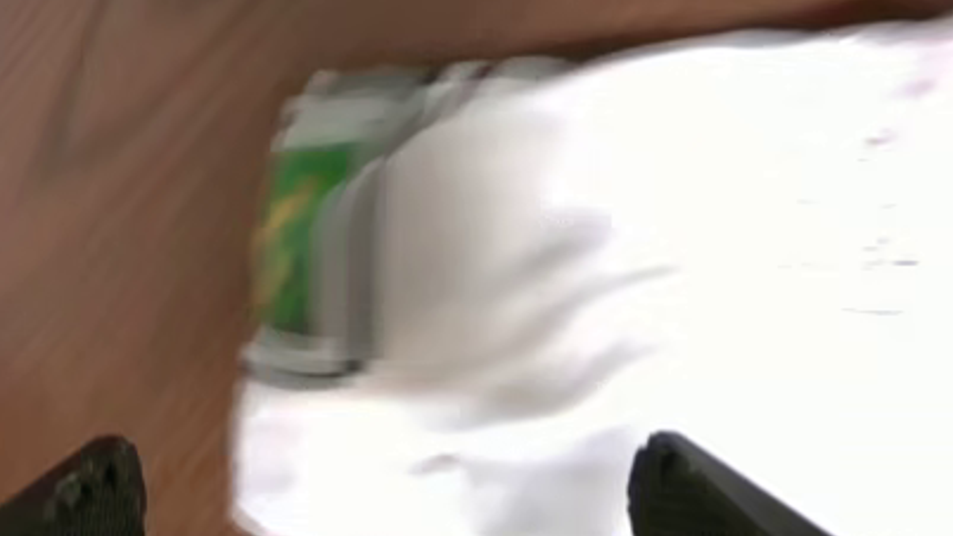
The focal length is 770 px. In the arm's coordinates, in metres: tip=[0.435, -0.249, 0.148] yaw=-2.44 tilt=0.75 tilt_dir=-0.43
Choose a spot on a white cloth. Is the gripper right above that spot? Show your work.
White cloth: pixel (728, 243)
Spot straight below the gripper: (540, 419)
Error right in the picture ≈ 0.046 m
Error up in the picture ≈ 0.042 m
Picture right, in the arm's axes = (cos(yaw), sin(yaw)) = (cos(-2.44), sin(-2.44)) = (-0.764, -0.645)
Picture up, in the arm's axes = (-sin(yaw), cos(yaw)) = (0.645, -0.764)
Move = error right × picture right + error up × picture up = 0.046 × (-0.764, -0.645) + 0.042 × (0.645, -0.764) = (-0.008, -0.062) m
New position = tip + move = (0.435, -0.249) + (-0.008, -0.062) = (0.427, -0.311) m
Length of the move = √((-0.008)² + (-0.062)²) = 0.063 m
Lined up (within 0.02 m)? 0.063 ≥ 0.02, so no
